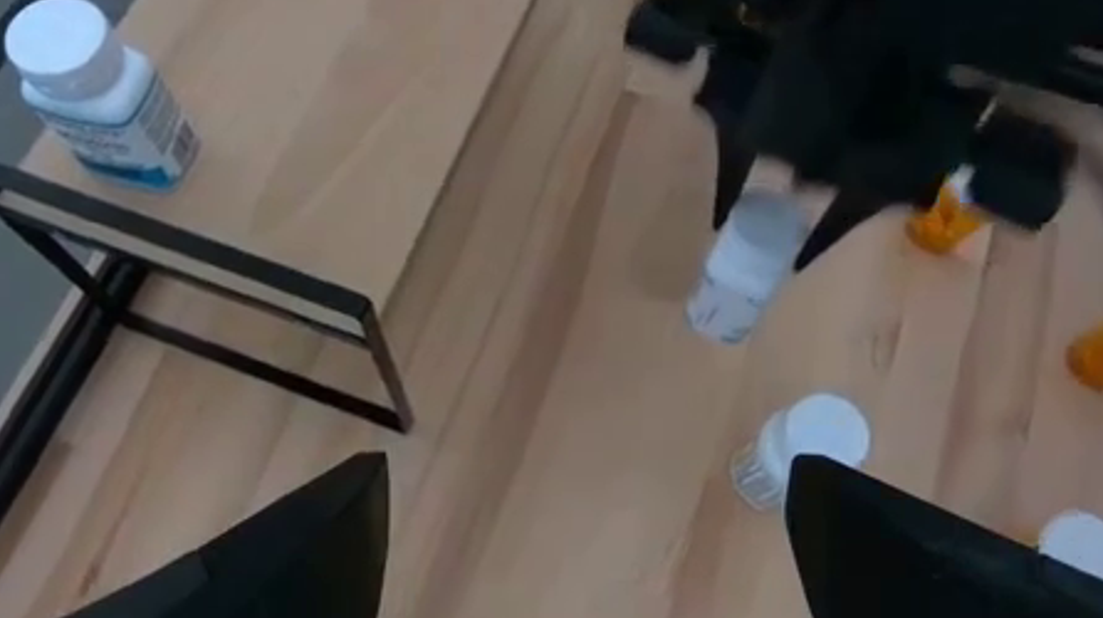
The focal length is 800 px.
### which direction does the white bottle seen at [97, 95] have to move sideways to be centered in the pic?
right

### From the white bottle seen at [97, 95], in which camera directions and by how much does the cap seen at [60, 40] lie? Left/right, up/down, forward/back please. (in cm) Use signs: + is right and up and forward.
(-1, 2, -1)

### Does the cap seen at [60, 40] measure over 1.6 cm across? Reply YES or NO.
YES.

